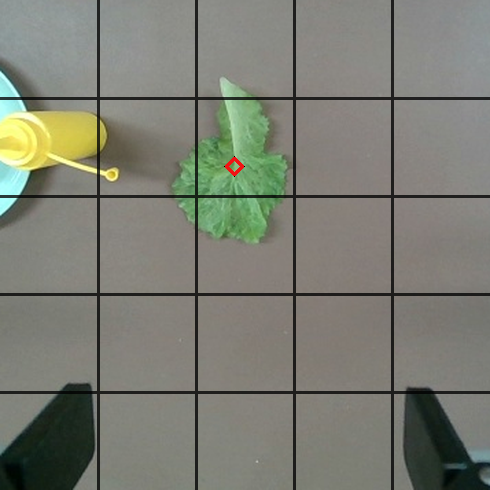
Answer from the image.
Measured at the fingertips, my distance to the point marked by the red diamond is 41 centimeters.
